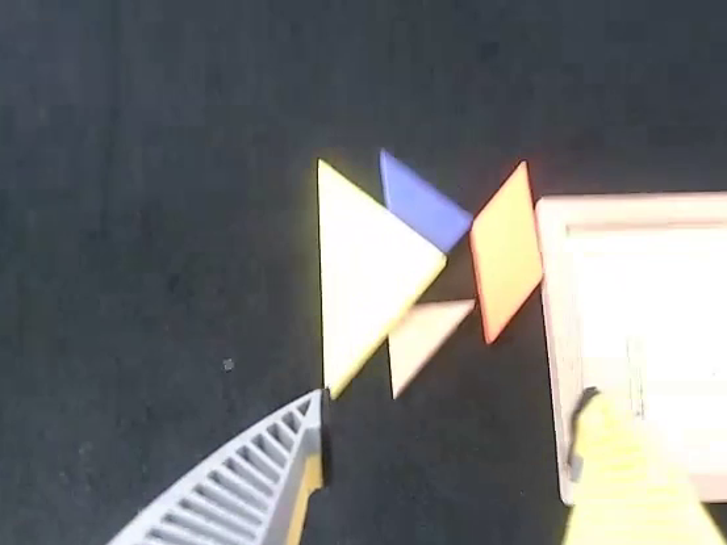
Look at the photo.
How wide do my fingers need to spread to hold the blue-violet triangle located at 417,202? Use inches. It's about 0.7 in across.
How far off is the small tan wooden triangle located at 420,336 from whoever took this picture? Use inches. 9.1 in.
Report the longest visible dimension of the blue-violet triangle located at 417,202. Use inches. It measures roughly 1.6 in.
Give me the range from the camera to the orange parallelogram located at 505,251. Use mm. About 237 mm from the camera.
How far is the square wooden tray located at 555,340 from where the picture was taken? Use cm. 22.8 cm, roughly.
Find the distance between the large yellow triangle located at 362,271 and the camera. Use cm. The large yellow triangle located at 362,271 sits about 23.5 cm away.
